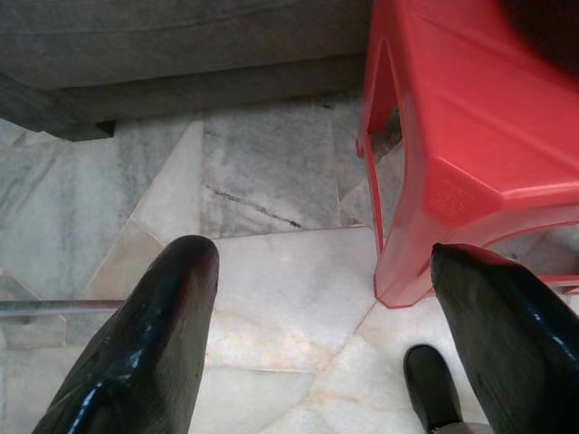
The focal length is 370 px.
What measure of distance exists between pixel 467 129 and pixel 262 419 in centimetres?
60.0

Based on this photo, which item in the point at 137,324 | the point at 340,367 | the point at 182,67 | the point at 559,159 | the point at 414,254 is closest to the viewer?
the point at 137,324

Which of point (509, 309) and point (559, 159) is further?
point (559, 159)

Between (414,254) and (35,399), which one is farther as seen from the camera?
(35,399)

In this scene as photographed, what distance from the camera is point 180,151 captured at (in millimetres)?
827

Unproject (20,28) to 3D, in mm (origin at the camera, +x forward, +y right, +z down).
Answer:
(484, -361, -251)

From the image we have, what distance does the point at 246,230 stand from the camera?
2.413ft

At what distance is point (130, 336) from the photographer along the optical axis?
0.060 meters

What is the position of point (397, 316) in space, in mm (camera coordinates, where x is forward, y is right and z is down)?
(625, 182, 172)

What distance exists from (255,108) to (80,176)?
459 mm

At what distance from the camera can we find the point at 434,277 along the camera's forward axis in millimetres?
105

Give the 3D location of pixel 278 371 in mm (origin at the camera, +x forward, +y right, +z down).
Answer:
(647, -23, 274)

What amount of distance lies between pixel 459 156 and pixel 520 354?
17.7 cm

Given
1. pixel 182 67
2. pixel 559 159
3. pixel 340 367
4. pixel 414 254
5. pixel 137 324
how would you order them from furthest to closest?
pixel 340 367, pixel 182 67, pixel 414 254, pixel 559 159, pixel 137 324

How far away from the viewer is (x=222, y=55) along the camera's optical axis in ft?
1.683

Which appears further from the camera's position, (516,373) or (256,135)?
(256,135)

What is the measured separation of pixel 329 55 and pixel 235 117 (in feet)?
1.147

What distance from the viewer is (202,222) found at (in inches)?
30.07

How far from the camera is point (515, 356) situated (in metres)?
0.066

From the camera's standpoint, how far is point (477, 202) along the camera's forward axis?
223 millimetres

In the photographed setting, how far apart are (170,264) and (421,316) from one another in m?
0.613

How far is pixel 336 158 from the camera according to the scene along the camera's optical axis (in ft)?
2.409

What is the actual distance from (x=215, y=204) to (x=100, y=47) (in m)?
0.353
